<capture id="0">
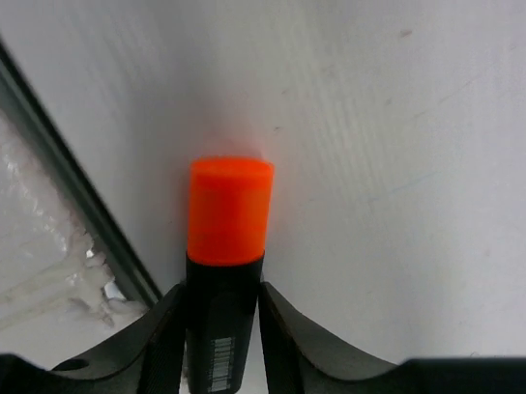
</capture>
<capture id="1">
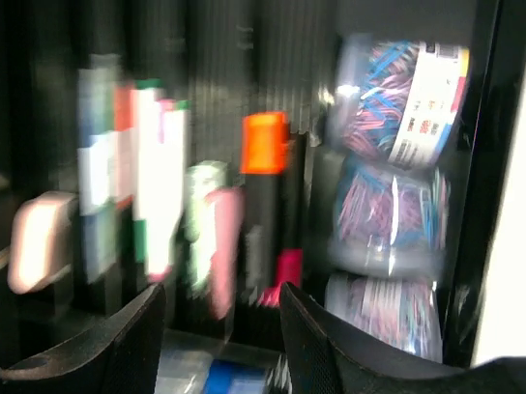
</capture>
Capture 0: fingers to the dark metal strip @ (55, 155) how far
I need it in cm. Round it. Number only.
7
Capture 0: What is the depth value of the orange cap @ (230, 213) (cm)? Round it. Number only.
12
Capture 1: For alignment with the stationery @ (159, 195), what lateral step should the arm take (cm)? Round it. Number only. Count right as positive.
-5
